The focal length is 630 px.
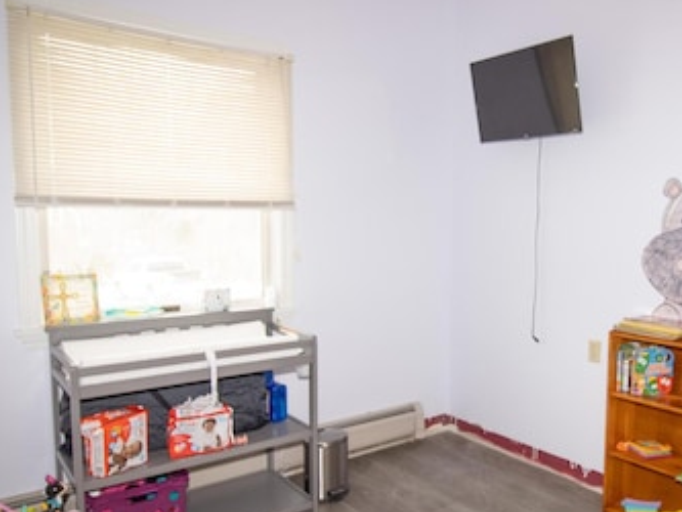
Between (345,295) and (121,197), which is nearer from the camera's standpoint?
(121,197)

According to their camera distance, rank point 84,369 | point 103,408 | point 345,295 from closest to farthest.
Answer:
point 84,369 < point 103,408 < point 345,295

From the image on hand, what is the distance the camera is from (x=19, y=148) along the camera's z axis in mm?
2727

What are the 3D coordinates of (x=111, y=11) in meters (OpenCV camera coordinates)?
(-0.91, -0.99, 2.85)

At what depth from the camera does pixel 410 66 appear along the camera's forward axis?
12.0 feet

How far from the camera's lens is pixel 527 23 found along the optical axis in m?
3.28

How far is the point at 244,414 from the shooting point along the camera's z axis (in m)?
2.83

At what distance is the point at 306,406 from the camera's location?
3378 millimetres

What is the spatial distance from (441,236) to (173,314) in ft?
5.43

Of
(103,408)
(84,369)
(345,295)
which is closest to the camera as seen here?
(84,369)

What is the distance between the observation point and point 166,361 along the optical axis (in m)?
2.49

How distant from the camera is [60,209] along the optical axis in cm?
287

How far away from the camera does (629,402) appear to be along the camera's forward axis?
2624mm

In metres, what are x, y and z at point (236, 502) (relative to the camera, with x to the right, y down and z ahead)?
(-0.45, 1.10, 2.87)

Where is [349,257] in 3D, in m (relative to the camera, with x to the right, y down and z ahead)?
(0.06, 0.01, 3.51)

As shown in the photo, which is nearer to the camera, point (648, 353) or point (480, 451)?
point (648, 353)

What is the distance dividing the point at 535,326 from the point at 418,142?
4.18ft

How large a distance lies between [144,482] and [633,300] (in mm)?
2222

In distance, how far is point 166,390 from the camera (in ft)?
9.57

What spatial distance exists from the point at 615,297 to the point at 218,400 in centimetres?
185

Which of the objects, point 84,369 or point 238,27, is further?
point 238,27

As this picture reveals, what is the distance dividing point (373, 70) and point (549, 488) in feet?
7.88

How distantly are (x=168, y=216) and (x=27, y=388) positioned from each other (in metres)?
0.92
